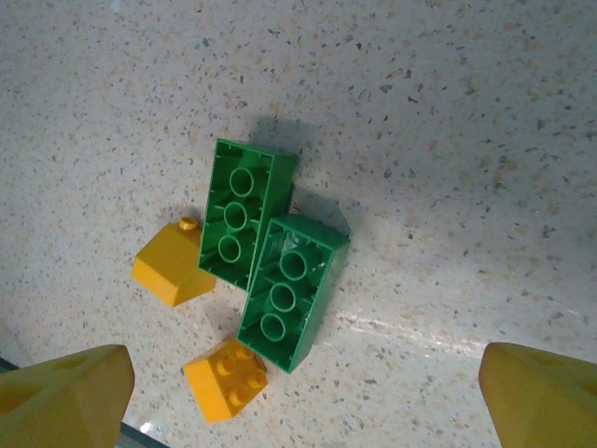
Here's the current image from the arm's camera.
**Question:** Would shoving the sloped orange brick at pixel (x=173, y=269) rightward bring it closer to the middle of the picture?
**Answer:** Yes

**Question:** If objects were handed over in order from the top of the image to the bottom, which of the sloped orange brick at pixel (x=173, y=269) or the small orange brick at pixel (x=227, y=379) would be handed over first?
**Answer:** The sloped orange brick

